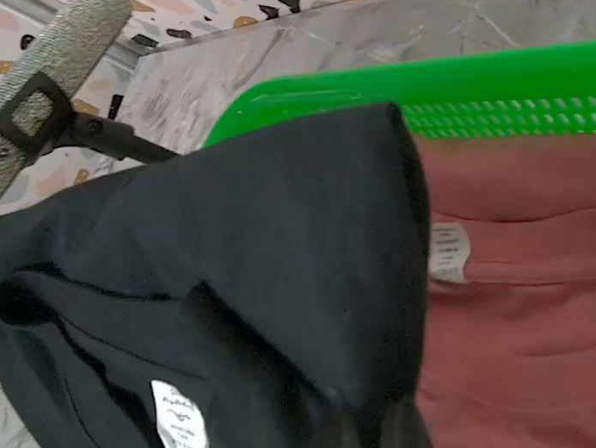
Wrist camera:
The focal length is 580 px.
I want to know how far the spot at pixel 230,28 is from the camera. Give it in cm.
70.2 centimetres.
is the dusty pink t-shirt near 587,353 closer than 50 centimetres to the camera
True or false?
True.
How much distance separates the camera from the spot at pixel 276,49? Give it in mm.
575 millimetres.
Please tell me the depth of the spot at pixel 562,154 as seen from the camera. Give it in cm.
23.3 centimetres.
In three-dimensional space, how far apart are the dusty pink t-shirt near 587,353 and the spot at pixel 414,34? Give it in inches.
10.9 inches.
